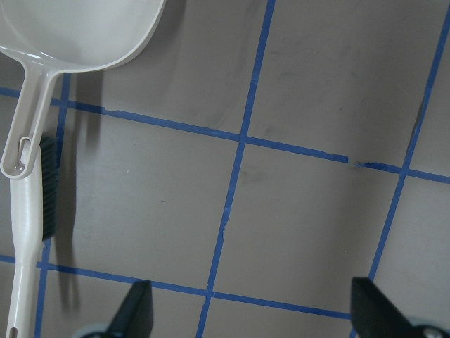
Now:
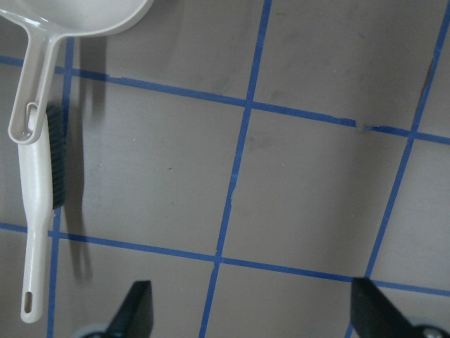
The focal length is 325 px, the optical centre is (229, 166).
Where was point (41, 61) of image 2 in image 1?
[36, 96]
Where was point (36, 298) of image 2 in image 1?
[21, 333]
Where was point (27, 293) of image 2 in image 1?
[11, 329]
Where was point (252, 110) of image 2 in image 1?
[246, 144]
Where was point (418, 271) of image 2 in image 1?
[412, 307]
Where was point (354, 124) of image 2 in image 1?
[346, 161]
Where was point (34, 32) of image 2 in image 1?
[31, 66]
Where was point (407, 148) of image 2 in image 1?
[399, 184]
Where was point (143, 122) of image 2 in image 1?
[137, 154]
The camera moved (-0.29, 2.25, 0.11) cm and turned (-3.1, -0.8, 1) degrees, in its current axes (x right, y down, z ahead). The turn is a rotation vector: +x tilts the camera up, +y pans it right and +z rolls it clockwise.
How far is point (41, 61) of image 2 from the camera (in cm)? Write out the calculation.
Same point in image 1: (36, 96)
Lens distortion: small
Corrected for the turn = (36, 96) rotated by (3.1, 0.8, -1) degrees = (38, 81)
Parallax in y = 81 - 61 = 20 px
Pixels from centre = 81 - 166 = -85 px
Depth = (focal length * move down - pixels from centre * move ahead) / parallax = (325 * 2.25 - (-85) * 0.11) / 20 = (731.25 - (-9.35)) / 20 = 740.6 / 20 = 37.0 cm
